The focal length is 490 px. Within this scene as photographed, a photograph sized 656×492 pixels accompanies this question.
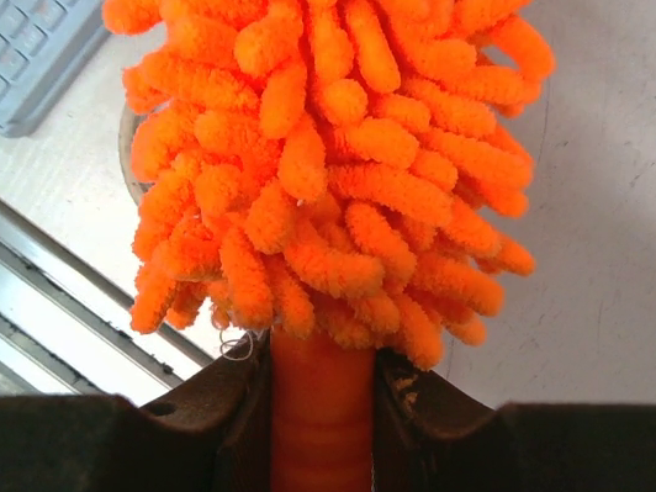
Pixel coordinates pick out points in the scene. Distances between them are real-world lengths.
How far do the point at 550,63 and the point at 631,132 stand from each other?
0.121m

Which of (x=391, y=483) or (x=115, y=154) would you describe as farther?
(x=115, y=154)

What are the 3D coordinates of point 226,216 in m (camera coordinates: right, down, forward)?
(-0.020, -0.006, 0.094)

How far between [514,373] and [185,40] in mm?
187

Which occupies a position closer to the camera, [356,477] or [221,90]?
[221,90]

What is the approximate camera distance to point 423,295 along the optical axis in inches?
4.37

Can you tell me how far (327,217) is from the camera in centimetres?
9.8

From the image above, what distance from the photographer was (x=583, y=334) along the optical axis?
20.6cm

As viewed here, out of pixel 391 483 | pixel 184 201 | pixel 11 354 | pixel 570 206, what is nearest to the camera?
pixel 391 483

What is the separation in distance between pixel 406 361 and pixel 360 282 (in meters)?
0.024

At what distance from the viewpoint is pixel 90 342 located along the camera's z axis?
22.7 centimetres

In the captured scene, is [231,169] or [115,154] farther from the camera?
[115,154]

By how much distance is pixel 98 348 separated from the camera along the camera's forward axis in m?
0.226

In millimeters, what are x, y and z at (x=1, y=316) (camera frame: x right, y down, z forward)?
(-156, 34, 232)

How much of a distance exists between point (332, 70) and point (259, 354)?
0.060m

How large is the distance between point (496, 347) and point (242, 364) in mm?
144

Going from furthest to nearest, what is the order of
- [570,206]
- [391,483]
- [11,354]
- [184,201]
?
1. [11,354]
2. [570,206]
3. [184,201]
4. [391,483]

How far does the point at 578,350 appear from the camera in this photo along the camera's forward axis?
0.207 m

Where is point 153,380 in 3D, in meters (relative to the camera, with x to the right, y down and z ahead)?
(-0.082, 0.063, 0.225)

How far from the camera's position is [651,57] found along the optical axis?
0.648 feet

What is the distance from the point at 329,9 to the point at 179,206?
0.047 meters

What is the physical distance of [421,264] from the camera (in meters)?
0.105

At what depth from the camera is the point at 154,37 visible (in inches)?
8.38
